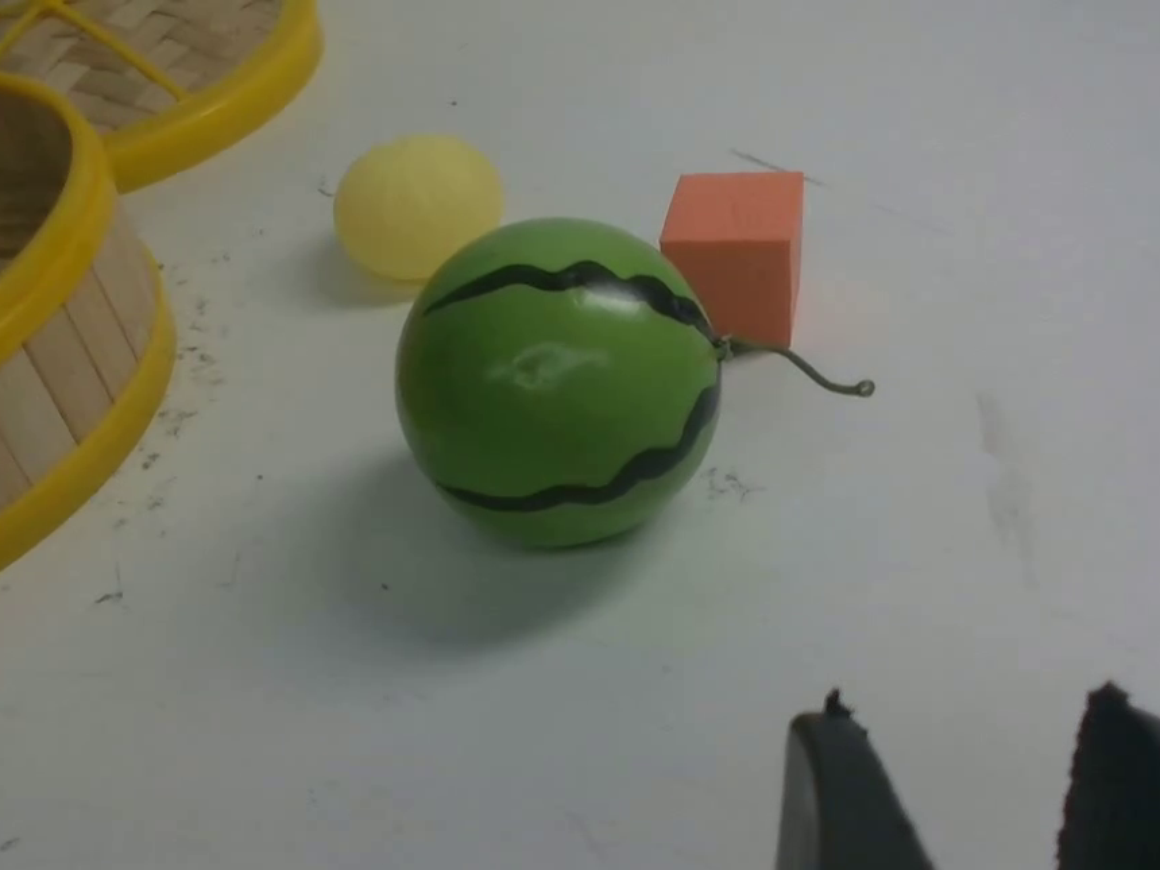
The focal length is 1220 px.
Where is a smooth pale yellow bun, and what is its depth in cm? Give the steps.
Location: (418, 204)
Edges: (348, 251), (480, 153)
Span in the image = √((480 - 348)² + (251 - 153)²) = 164 px
Actual span ≈ 5.3 cm
Distance = focal length · actual span / span in the image = 1220 · 5.3 / 164 = 39.4 cm
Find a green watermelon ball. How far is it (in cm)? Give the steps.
Location: (556, 348)
Edges: (443, 266), (672, 496)
Span in the image = √((672 - 443)² + (496 - 266)²) = 325 px
Actual span ≈ 7.3 cm
Distance = focal length · actual span / span in the image = 1220 · 7.3 / 325 = 27.4 cm
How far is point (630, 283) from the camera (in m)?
0.262
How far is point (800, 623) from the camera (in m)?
0.275
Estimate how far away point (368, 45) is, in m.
0.540
